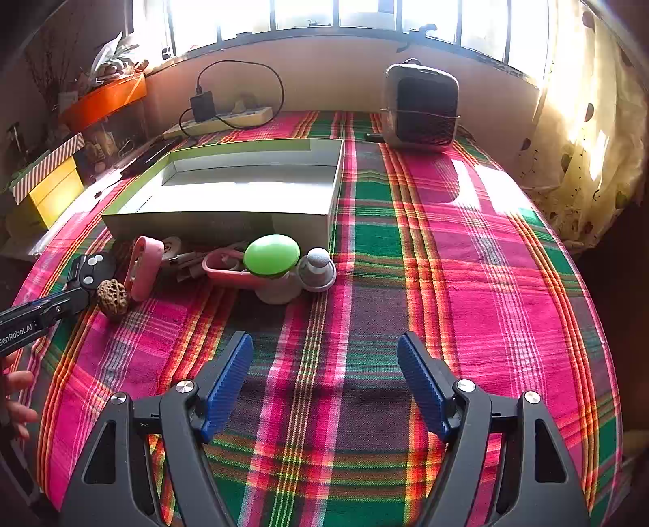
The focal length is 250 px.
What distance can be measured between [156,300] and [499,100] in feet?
2.461

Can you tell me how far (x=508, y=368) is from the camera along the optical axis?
0.382ft

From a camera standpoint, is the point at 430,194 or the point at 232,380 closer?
the point at 232,380

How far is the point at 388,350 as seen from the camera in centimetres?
13.4

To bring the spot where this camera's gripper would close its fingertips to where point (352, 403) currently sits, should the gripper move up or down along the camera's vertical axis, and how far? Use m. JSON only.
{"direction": "down", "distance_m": 0.030}

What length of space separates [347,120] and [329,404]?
499mm

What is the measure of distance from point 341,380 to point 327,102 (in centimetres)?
58.0

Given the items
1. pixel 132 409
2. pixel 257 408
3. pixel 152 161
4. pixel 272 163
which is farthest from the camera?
pixel 152 161

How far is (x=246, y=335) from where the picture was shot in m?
0.106

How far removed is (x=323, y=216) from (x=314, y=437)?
0.129 m

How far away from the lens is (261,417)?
0.110m

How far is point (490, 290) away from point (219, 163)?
33.0 cm

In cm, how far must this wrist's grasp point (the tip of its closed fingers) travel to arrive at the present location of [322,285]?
3.8

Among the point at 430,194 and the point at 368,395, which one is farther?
the point at 430,194

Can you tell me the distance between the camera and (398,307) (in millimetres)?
152

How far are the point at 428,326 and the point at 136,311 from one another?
208mm

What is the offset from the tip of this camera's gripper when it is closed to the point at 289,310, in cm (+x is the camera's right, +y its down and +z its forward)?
(-2.2, -1.3, 2.4)

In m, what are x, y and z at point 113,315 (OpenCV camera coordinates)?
(-0.153, 0.032, 0.133)

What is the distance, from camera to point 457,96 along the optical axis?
249mm

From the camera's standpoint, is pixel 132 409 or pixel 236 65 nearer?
pixel 132 409

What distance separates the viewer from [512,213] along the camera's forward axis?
0.746 feet

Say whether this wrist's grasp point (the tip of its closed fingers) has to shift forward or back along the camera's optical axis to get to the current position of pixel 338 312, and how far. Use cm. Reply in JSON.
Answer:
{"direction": "forward", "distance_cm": 2.2}

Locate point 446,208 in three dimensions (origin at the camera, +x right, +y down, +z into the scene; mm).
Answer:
(125, -64, 225)

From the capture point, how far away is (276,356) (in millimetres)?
133

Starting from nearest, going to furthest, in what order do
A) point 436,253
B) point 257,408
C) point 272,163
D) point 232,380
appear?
point 232,380 → point 257,408 → point 436,253 → point 272,163

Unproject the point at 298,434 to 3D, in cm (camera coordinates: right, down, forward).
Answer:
(-1.2, 8.0, 10.4)

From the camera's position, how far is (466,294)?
0.156 metres
